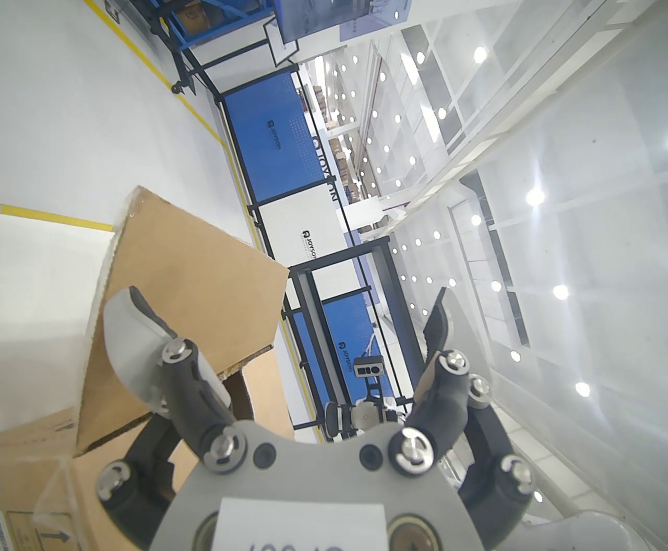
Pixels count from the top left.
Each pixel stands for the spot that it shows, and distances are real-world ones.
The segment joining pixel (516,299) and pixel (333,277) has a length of 3.90 metres.
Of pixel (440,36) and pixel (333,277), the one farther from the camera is pixel (440,36).
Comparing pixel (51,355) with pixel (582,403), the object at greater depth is pixel (582,403).
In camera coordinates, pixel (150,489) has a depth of 0.07 metres.
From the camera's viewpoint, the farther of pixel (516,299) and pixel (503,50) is pixel (516,299).
